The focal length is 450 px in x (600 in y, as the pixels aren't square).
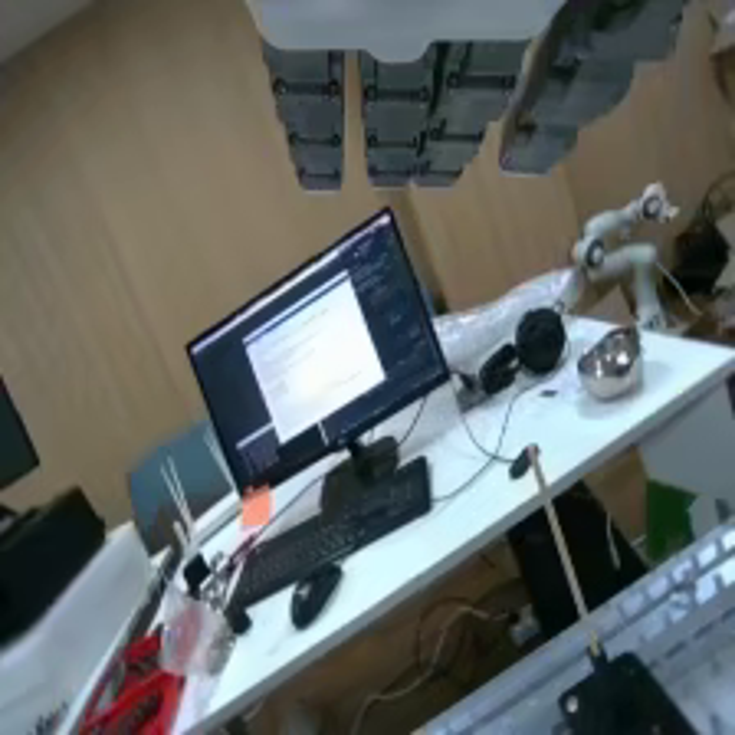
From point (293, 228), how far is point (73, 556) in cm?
192.0

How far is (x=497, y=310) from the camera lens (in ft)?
3.626

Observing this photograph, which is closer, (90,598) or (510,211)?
(90,598)

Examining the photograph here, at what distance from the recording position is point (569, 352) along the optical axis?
1.022 metres

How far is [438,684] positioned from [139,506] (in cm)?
167.5

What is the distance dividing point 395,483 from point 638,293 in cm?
216.0

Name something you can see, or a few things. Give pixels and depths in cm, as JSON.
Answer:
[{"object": "monitor", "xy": [323, 352], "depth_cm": 104.5}, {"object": "keyboard", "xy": [336, 533], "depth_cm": 90.5}, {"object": "shiny metal bowl", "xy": [611, 365], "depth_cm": 78.6}]

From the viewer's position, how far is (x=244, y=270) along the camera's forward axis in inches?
109.52

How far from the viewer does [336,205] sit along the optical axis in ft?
8.816

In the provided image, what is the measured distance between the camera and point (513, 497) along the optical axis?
722 mm

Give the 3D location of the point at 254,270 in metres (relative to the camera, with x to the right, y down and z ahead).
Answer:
(-0.728, -0.443, 2.779)

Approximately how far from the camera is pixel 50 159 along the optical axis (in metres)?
2.740

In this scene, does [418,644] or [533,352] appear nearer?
[533,352]

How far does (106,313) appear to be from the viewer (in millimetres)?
2853

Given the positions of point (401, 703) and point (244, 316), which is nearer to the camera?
point (244, 316)

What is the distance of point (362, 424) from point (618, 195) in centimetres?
247.5

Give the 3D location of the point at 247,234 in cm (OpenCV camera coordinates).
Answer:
(-76.2, -60.6, 275.0)

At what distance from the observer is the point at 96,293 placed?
2837 mm
